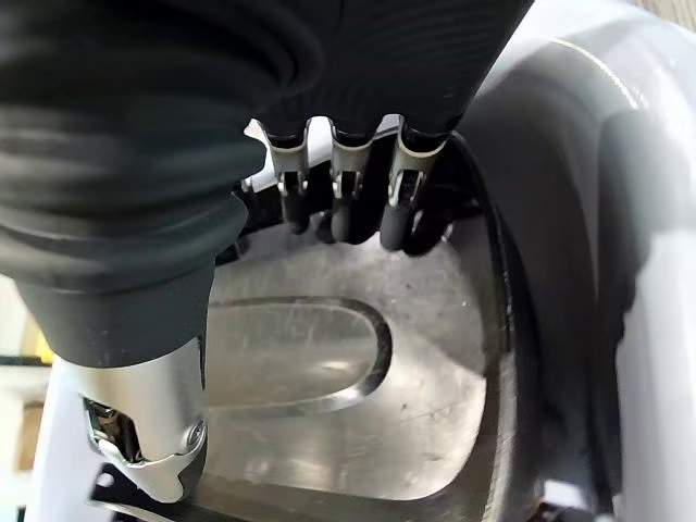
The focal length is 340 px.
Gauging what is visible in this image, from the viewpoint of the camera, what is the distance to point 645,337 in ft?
0.317

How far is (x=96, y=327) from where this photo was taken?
6.3 cm

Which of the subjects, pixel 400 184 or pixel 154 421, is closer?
pixel 154 421

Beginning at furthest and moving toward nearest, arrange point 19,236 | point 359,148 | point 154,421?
point 359,148 > point 154,421 > point 19,236

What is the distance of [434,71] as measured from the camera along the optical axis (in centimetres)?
7.4

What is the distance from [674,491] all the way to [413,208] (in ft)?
0.388

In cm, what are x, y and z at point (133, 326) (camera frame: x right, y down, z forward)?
(-3.8, 0.9, 6.6)

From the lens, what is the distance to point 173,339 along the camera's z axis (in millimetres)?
73

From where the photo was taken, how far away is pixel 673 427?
0.084 meters

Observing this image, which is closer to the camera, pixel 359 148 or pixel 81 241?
pixel 81 241

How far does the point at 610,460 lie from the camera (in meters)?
0.107

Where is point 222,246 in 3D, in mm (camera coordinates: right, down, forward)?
(-22, -6, 68)

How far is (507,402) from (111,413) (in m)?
0.110

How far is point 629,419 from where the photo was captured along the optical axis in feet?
0.329

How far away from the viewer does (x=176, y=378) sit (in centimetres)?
7.9

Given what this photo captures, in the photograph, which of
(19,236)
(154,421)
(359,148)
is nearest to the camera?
(19,236)

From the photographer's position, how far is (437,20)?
0.061m

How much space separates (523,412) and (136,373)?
113 millimetres

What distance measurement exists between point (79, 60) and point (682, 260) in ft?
0.445

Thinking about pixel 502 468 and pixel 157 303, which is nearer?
pixel 157 303

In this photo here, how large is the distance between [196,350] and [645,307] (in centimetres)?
12.3

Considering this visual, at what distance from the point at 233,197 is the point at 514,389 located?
0.101 metres

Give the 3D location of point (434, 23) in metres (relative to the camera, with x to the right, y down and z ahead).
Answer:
(0.018, -0.045, 0.061)
